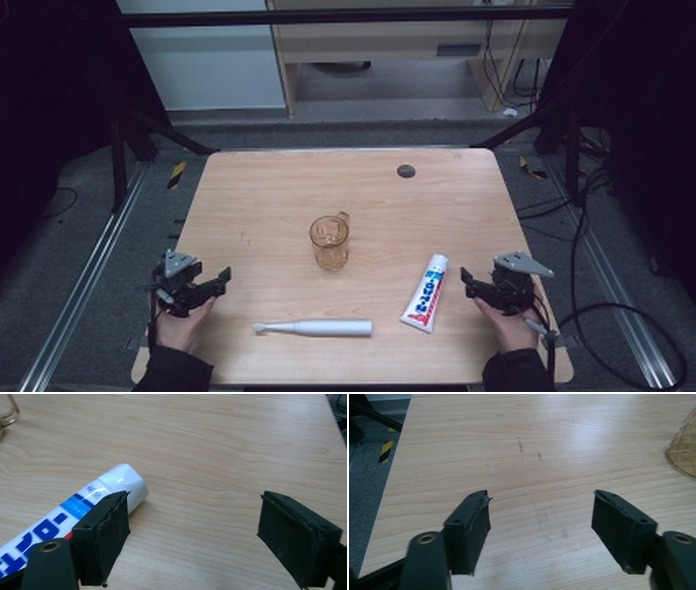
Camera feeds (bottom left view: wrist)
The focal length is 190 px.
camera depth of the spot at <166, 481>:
0.195 metres
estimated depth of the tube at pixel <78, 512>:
0.133 metres
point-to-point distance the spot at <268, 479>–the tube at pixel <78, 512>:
0.176 metres
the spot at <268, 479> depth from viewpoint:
0.194 metres
